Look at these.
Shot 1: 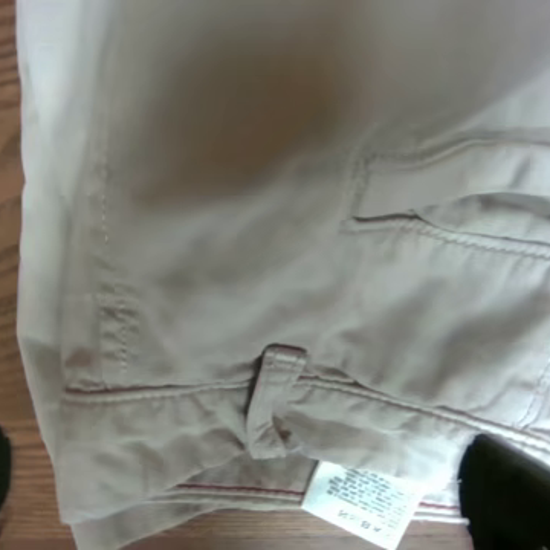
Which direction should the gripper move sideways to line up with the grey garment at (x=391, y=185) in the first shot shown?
right
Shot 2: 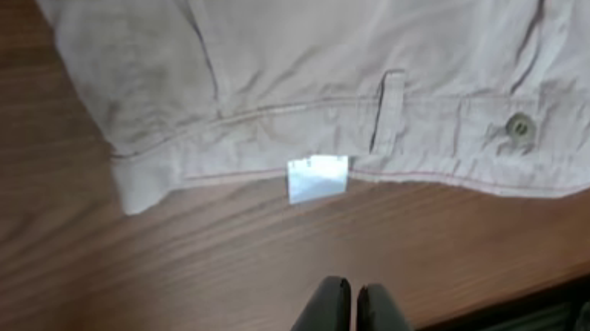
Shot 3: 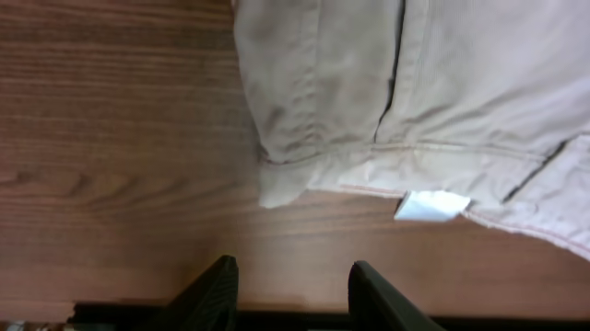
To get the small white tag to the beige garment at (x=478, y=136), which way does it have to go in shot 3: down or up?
up
